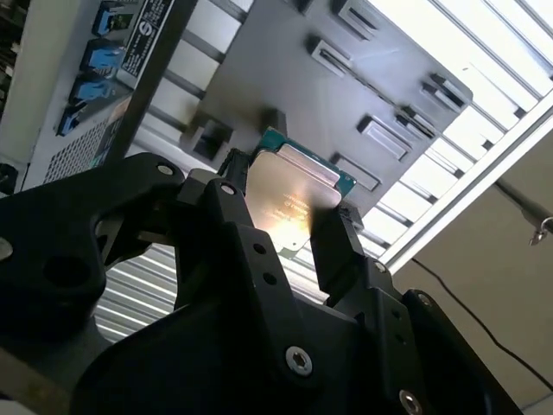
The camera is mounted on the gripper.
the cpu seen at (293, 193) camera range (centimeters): 13.7
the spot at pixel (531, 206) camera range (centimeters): 54.3
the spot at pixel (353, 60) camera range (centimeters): 30.9
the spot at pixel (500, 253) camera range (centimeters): 144.7
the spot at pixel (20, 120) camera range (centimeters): 16.5
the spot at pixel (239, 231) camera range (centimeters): 8.8
